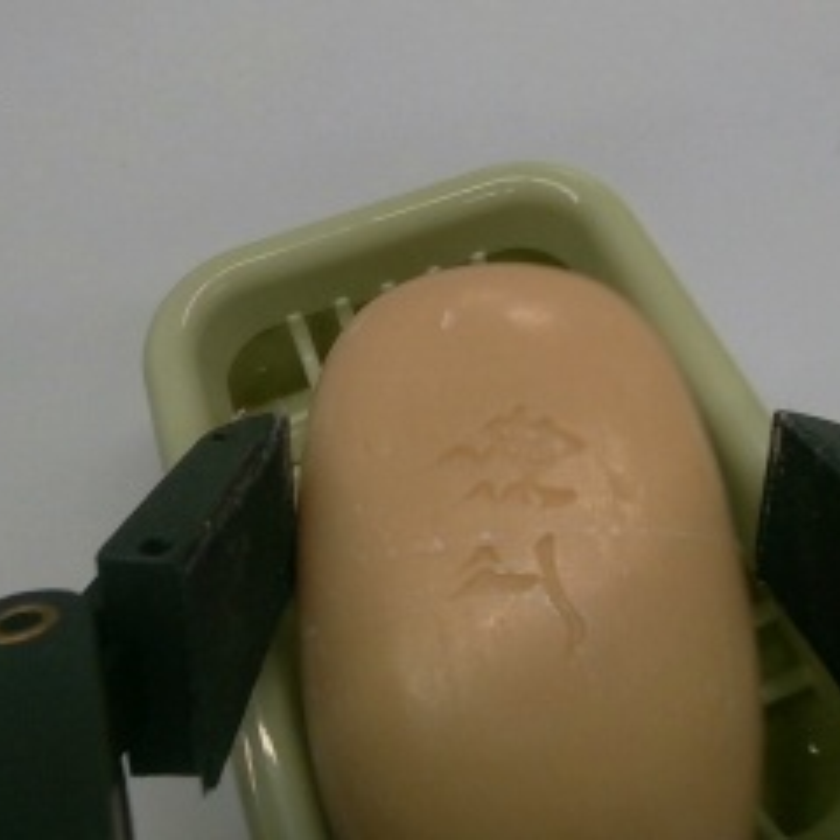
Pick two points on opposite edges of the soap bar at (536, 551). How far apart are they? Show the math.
Physical size ~ 4.7 cm
Opposite edges: (302, 551), (736, 551)
Size in pixels = 736 - 302 = 434 px
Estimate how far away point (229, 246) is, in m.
0.170
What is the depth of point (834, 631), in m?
0.079
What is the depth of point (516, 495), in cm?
7.9
